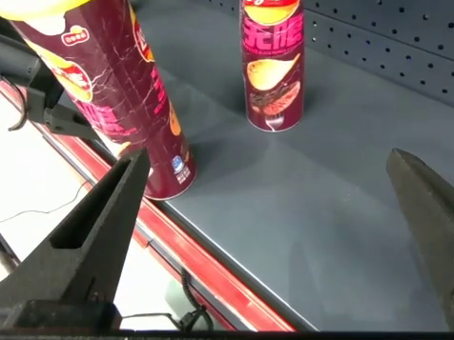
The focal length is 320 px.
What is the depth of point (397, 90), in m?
0.375
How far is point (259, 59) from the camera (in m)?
0.265
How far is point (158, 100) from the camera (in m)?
0.221
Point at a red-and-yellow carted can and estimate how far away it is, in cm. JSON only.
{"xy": [82, 30], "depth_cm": 15.4}
